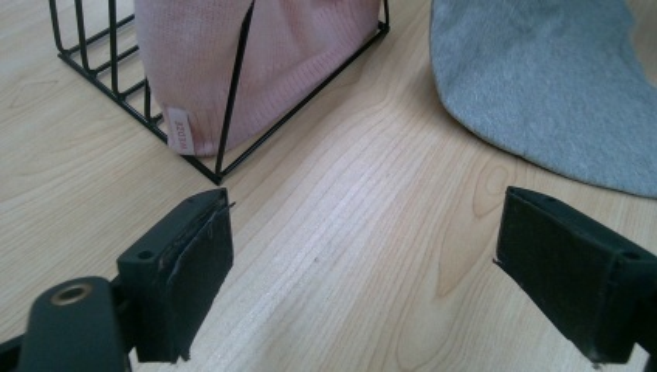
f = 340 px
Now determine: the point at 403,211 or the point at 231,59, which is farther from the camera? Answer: The point at 403,211
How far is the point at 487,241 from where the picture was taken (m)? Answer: Roughly 0.196 m
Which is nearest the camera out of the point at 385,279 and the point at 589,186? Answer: The point at 385,279
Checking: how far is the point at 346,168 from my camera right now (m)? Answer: Roughly 0.213 m
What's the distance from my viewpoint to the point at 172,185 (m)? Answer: Roughly 0.198 m
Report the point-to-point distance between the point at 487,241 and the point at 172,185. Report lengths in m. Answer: Roughly 0.188 m
